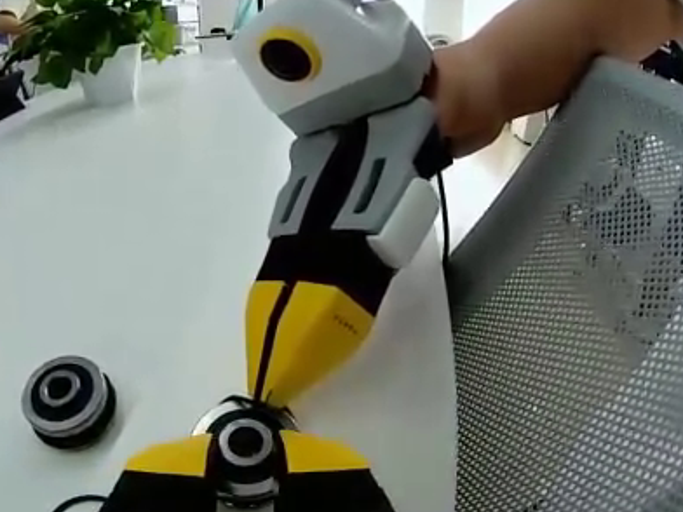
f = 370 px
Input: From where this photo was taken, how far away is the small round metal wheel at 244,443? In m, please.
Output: Approximately 0.118 m.
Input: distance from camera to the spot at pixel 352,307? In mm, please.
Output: It's roughly 127 mm from the lens.
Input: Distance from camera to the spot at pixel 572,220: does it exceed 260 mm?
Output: no
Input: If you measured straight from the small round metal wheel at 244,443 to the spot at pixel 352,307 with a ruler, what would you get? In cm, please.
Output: approx 6.3 cm
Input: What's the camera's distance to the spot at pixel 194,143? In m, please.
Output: Looks like 0.408 m.
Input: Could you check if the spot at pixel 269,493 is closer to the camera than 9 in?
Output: yes
